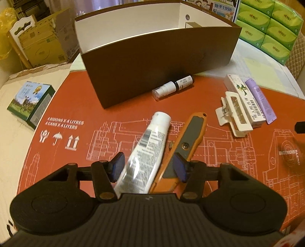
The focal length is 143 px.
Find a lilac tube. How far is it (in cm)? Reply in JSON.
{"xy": [261, 101], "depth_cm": 23.5}
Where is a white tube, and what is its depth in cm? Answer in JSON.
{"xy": [150, 139], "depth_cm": 19.1}
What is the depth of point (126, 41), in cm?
16.1
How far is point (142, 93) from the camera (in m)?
0.265
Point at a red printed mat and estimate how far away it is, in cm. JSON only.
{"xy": [95, 106], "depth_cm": 25.1}
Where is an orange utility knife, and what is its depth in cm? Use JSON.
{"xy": [192, 137], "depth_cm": 19.4}
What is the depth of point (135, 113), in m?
0.241
